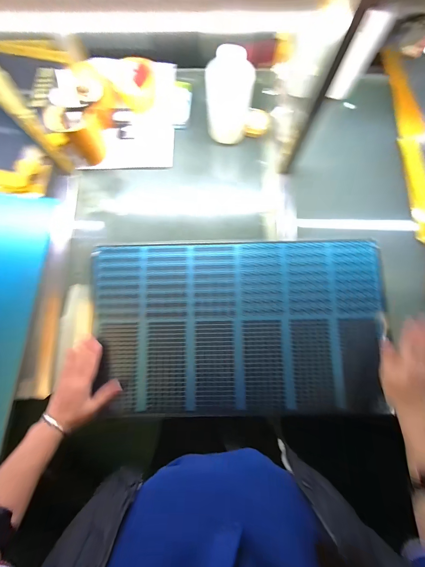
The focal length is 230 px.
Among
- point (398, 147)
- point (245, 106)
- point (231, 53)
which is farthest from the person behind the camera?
point (398, 147)

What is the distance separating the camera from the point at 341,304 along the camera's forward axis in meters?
0.495

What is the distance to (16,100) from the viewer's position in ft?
1.252

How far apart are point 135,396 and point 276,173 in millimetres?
581

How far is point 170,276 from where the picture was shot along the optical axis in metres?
0.508

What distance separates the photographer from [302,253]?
0.514 meters

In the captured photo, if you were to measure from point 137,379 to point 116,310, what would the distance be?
148 mm

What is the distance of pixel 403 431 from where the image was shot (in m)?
0.387

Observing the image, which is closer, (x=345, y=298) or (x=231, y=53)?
(x=231, y=53)

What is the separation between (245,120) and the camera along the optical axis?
0.522 metres

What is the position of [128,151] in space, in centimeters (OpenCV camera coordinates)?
(-20.6, -32.3, 57.2)

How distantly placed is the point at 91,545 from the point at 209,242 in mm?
459

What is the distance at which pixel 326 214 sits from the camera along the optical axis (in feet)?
2.105

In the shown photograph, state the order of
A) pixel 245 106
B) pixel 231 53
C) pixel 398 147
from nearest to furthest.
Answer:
pixel 231 53 → pixel 245 106 → pixel 398 147

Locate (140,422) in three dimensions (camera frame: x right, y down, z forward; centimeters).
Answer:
(-23.4, 45.4, 76.3)

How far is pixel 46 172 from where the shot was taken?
1.819 feet

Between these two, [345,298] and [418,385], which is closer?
[418,385]

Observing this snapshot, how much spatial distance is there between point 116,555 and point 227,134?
677mm

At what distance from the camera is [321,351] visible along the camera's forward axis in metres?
0.481

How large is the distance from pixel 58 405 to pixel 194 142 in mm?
641

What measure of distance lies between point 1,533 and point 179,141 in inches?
29.33

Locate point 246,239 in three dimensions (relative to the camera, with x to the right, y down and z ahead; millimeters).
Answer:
(78, -100, 535)

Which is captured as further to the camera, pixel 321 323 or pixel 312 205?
pixel 312 205
